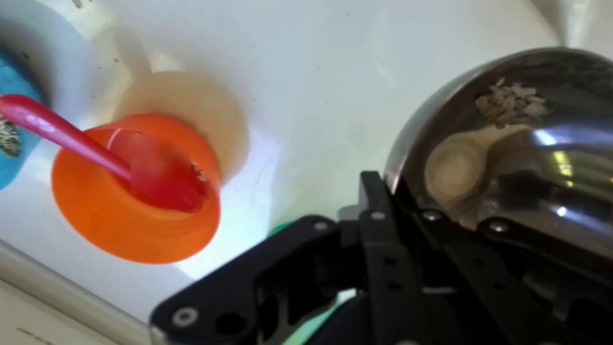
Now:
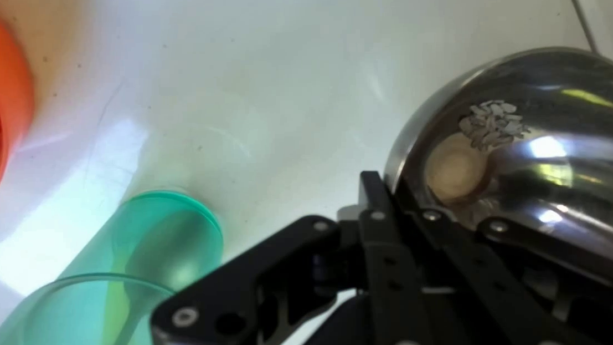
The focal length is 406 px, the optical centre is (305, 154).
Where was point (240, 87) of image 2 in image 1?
[339, 158]
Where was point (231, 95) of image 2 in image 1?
[334, 163]
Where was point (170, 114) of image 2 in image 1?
[296, 177]
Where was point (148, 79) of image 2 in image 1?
[281, 158]
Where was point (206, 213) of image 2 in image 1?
hidden
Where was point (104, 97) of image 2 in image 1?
[256, 171]
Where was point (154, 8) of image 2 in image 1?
[283, 119]
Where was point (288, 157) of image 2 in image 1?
hidden
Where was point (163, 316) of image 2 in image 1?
on the gripper
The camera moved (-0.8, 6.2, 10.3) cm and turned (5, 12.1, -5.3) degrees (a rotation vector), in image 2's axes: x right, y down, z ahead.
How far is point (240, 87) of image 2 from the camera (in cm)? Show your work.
Same point in image 1: (339, 158)
Lens distortion: small
Corrected for the turn = (339, 158) rotated by (-5, -12.1, 5.3) degrees = (251, 193)
Disparity in y = 193 - 87 = 106 px
Pixels from centre = 193 - 154 = 39 px
Depth = (focal length × move down - pixels from centre × move ahead) / disparity = (406 × 6.2 - 39 × 10.3) / 106 = (2517.2 - 401.7) / 106 = 2115.5 / 106 = 20.0 cm
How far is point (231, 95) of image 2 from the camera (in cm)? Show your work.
Same point in image 1: (334, 163)
Lens distortion: small
Corrected for the turn = (334, 163) rotated by (-5, -12.1, 5.3) degrees = (245, 198)
Disparity in y = 198 - 95 = 103 px
Pixels from centre = 198 - 154 = 44 px
Depth = (focal length × move down - pixels from centre × move ahead) / disparity = (406 × 6.2 - 44 × 10.3) / 103 = (2517.2 - 453.2) / 103 = 2064 / 103 = 20.0 cm
